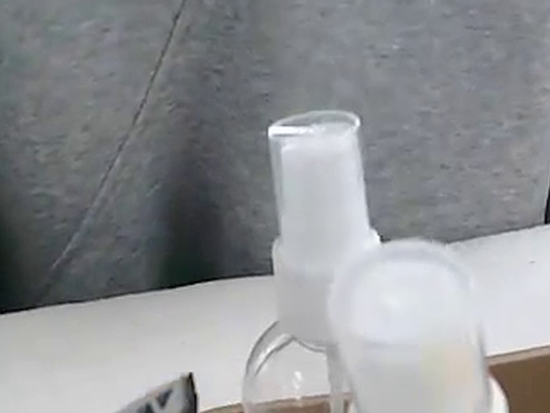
Depth estimate for point (125, 93), please.
=> 36.8 centimetres.
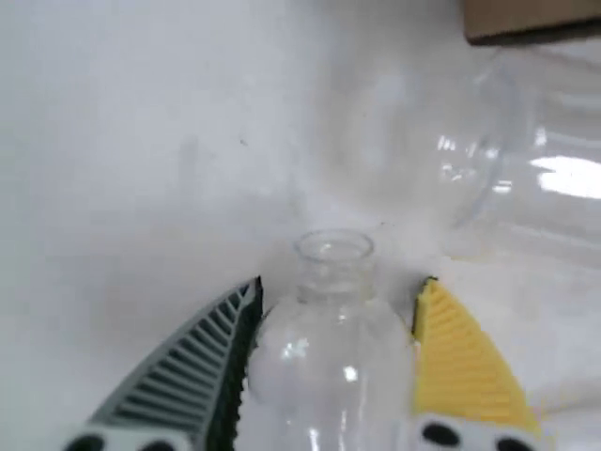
Depth estimate for point (151, 229), please.
=> 13.1 centimetres.
